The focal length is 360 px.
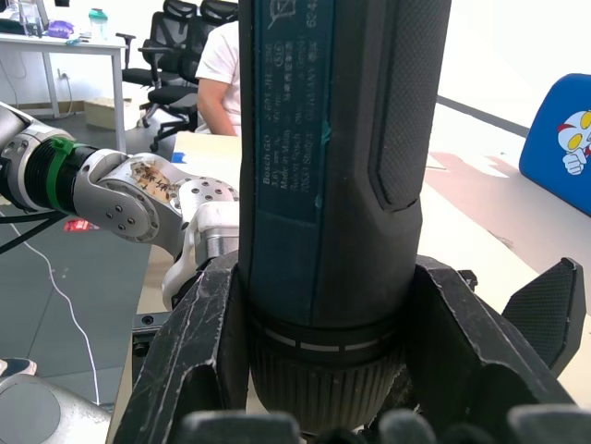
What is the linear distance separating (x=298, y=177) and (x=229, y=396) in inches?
1.50

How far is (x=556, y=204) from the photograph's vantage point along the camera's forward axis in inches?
22.60

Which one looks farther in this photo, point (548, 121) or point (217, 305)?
point (548, 121)

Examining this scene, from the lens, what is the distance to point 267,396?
8.6 cm

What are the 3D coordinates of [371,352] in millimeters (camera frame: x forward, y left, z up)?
(75, -15, -28)

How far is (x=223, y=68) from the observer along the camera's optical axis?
1214 mm

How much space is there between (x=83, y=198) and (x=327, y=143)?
0.249 m

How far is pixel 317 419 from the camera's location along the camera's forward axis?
3.21 inches

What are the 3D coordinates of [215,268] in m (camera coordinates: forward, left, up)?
(0.079, 0.018, -0.011)

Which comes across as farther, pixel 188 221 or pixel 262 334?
pixel 188 221

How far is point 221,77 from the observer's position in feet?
3.986

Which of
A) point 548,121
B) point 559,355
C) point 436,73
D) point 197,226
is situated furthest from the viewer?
point 548,121

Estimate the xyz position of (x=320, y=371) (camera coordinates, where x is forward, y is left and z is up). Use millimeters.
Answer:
(74, -5, -31)

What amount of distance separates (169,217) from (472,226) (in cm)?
36.6

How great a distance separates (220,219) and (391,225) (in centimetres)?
17.0

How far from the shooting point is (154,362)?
5.9 cm

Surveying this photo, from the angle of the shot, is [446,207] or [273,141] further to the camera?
[446,207]

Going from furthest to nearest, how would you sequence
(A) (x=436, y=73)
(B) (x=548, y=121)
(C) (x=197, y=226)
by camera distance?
(B) (x=548, y=121), (C) (x=197, y=226), (A) (x=436, y=73)

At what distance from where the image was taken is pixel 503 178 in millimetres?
658

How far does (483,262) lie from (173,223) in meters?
0.306

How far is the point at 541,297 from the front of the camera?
5.26 inches

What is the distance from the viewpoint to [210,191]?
10.22 inches

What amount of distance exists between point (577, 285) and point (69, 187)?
294mm
